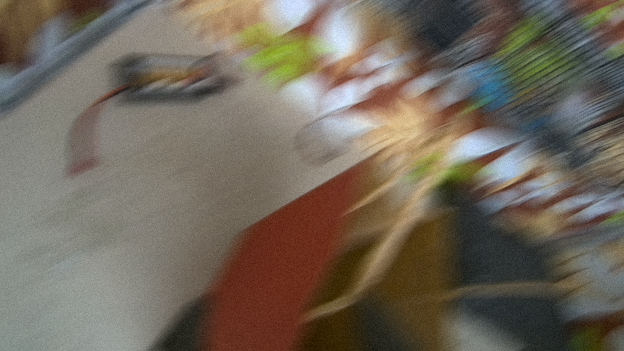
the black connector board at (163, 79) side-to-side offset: left 8 inches
